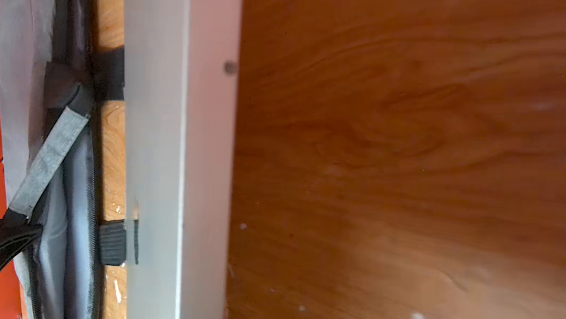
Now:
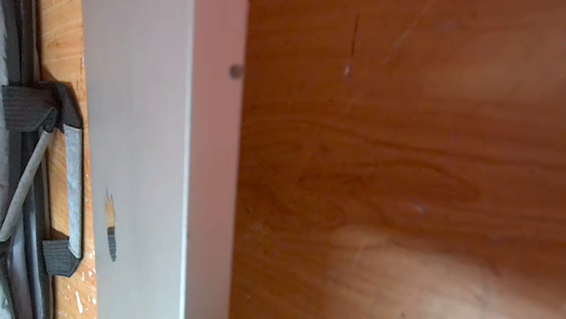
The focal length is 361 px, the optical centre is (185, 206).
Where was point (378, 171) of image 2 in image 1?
[487, 74]
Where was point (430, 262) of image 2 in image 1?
[560, 168]
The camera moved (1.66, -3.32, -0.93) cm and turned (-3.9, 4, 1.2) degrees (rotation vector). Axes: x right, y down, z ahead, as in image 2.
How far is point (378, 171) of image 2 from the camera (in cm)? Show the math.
In image 1: (487, 74)
Lens distortion: small, but non-square pixels can throw off triangulation
Depth: about 11.5 cm
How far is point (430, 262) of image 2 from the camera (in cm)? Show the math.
In image 1: (560, 168)
Lens distortion: small
Corrected for the turn = (560, 168) rotated by (3.9, -4, -1.2) degrees = (513, 139)
Disparity in y = 139 - 262 = -123 px
Pixels from centre = 139 - 206 = -67 px
Depth = (focal length * move down - pixels from centre * move ahead) / disparity = (361 * (-3.32) - (-67) * (-0.93)) / (-123) = (-1198.52 - 62.31) / (-123) = -1260.83 / (-123) = 10.3 cm
